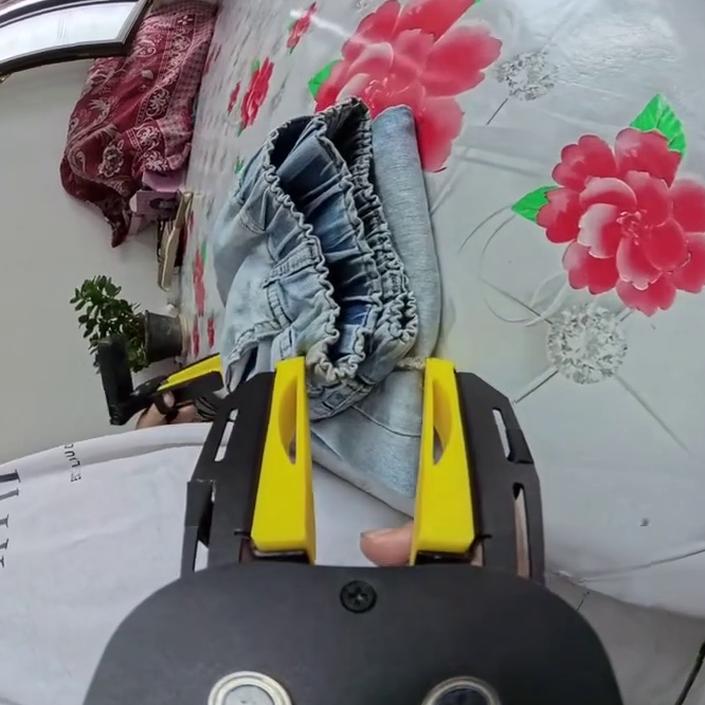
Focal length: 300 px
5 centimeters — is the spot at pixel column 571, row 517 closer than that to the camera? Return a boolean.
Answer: false
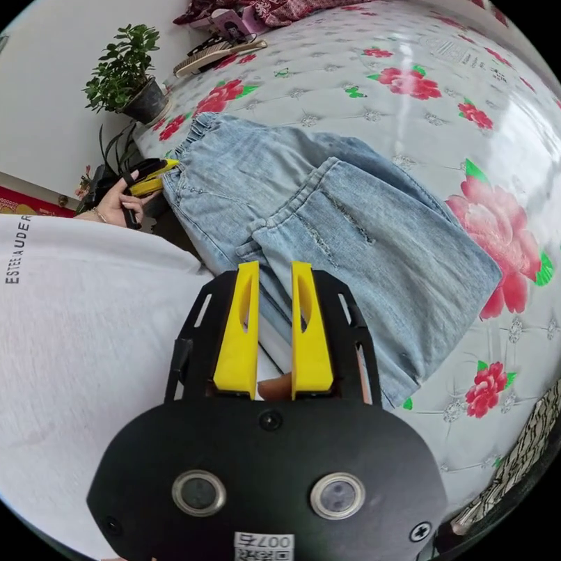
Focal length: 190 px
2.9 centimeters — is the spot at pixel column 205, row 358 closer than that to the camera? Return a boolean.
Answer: false
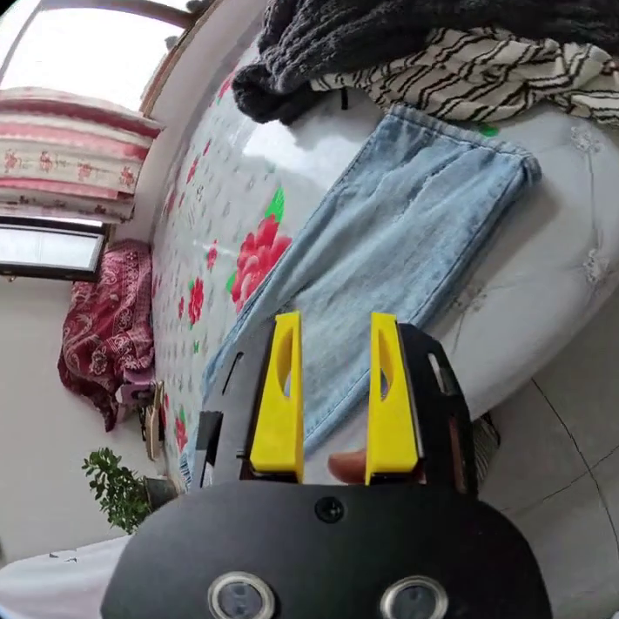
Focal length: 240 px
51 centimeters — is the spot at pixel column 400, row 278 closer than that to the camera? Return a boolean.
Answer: true
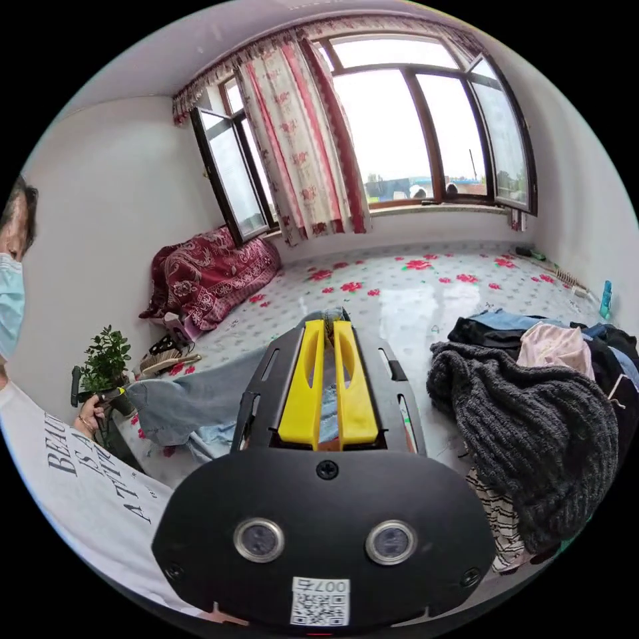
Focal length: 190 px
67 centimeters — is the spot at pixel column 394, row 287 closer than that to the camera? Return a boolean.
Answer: false
